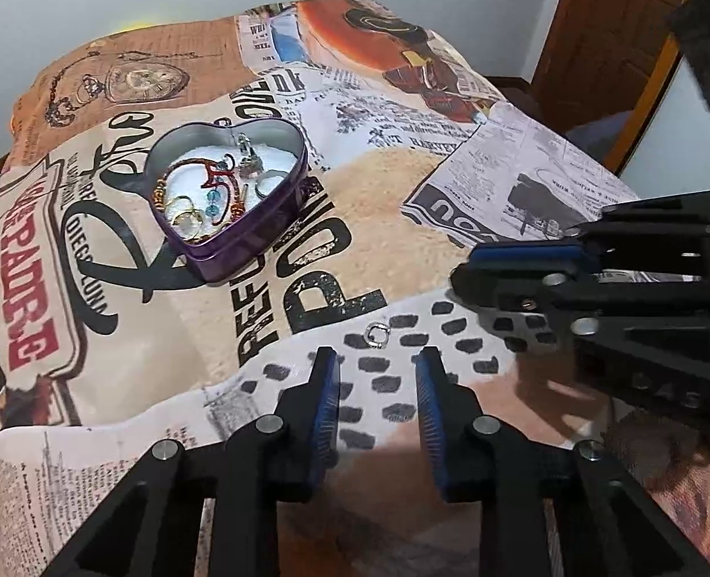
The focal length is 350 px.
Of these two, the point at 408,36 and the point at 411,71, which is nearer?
the point at 411,71

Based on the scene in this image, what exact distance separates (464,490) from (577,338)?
0.048 m

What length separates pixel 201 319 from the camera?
0.546 feet

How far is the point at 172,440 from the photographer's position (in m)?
0.072

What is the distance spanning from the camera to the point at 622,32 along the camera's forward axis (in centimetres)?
100.3

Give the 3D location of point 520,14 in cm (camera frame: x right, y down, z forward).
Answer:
(89.2, -150.9, 134.0)

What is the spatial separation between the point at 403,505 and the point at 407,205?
0.144 m

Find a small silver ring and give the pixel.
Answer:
(377, 335)

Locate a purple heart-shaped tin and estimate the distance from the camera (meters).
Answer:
(242, 251), 0.180 meters

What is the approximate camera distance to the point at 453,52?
20.54 inches

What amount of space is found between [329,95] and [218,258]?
0.665 feet

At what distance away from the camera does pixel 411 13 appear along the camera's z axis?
1.197 metres

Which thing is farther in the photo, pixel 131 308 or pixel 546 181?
pixel 546 181

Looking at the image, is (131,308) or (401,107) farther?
(401,107)

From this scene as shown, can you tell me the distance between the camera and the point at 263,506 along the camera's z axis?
0.056 metres

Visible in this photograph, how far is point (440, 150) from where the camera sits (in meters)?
0.241

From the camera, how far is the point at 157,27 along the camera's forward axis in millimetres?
444

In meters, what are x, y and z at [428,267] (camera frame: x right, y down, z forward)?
(0.033, -0.009, 0.158)
